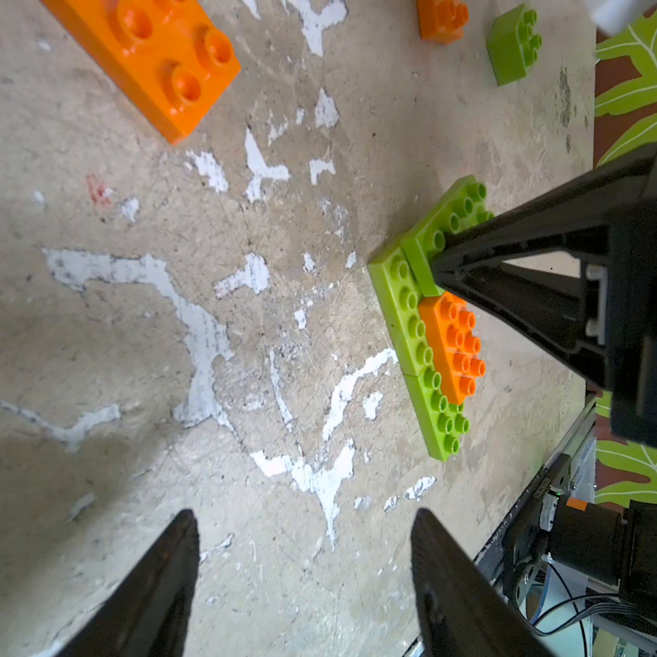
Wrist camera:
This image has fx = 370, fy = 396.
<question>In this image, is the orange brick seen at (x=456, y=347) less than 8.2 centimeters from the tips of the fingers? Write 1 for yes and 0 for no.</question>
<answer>0</answer>
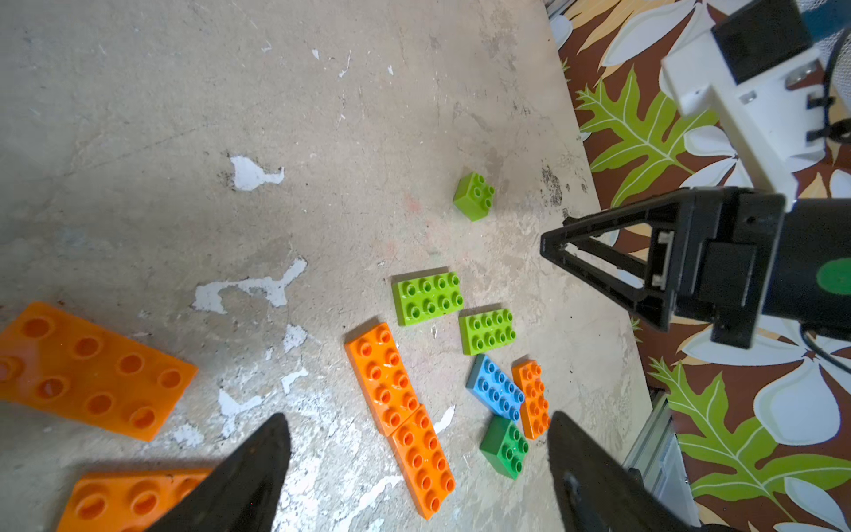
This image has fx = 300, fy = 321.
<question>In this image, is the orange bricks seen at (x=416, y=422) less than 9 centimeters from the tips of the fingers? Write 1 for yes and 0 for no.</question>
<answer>0</answer>
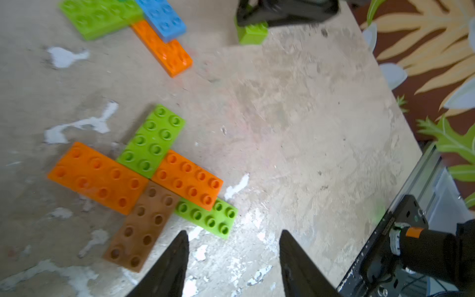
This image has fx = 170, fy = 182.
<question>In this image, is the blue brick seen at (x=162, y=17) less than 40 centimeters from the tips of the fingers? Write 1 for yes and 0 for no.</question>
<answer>1</answer>
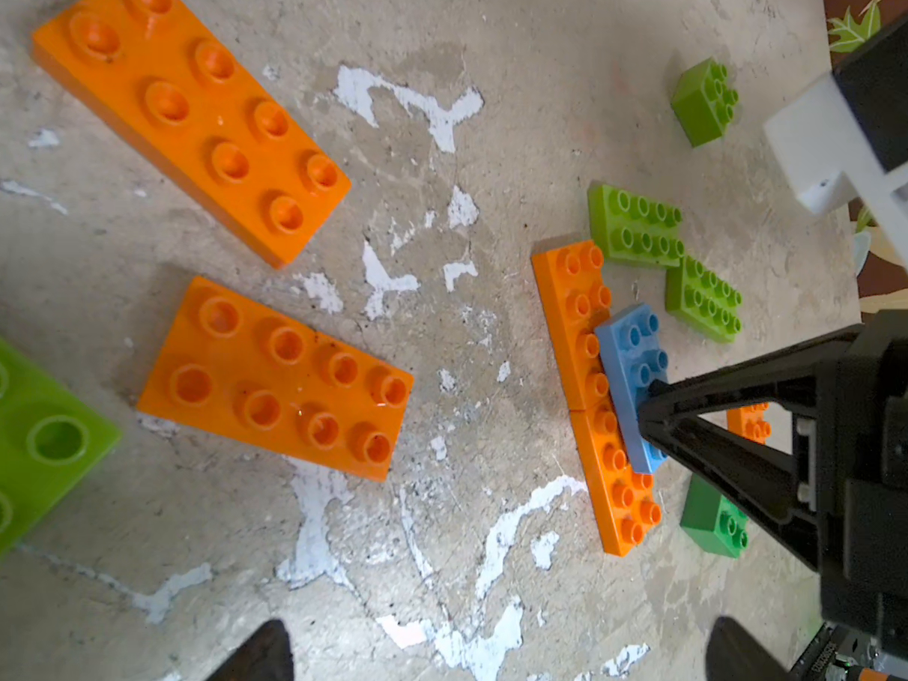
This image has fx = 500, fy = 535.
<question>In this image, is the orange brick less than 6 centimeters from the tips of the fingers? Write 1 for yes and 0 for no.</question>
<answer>0</answer>
